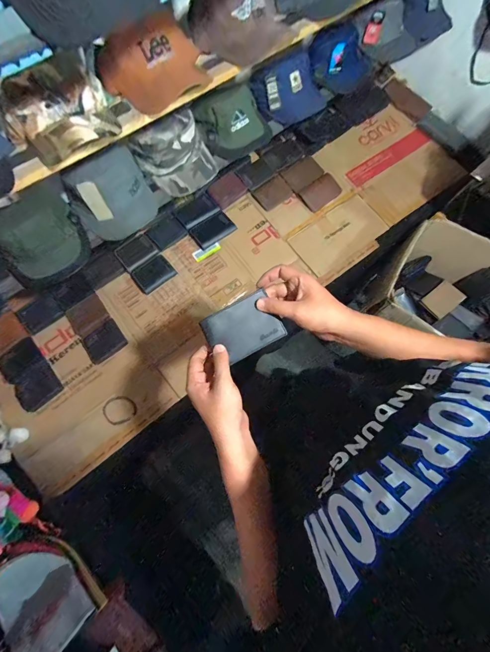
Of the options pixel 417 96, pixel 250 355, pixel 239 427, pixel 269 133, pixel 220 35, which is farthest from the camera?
pixel 417 96

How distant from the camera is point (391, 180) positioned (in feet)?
3.410

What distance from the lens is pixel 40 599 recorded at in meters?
0.672

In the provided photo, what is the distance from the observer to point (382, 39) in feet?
2.914

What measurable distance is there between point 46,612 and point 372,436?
0.860 metres

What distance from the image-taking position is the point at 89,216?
0.709 metres

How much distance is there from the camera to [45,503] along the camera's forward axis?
2.457 ft

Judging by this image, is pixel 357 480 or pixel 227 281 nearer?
pixel 357 480

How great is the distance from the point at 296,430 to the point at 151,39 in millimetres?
715

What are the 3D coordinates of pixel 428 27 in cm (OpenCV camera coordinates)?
(58.0, -94.6, 94.5)

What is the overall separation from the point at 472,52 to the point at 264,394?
134.5 cm

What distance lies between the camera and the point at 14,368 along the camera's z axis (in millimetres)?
867

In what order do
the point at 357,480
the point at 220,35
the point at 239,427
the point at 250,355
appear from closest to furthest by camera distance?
the point at 357,480, the point at 239,427, the point at 250,355, the point at 220,35

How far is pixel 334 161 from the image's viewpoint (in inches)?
41.52

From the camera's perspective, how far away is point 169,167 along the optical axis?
2.401ft

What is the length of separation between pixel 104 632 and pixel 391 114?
5.911 feet

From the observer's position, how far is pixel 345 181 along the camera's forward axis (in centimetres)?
104.7

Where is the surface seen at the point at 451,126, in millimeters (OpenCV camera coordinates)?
(772, -744, 1115)

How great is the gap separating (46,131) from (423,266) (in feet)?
3.509

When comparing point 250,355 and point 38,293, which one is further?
point 38,293

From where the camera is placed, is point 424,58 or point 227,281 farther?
point 424,58

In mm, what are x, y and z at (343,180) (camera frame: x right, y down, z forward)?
(345, -509, 1046)

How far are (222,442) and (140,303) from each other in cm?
63.4
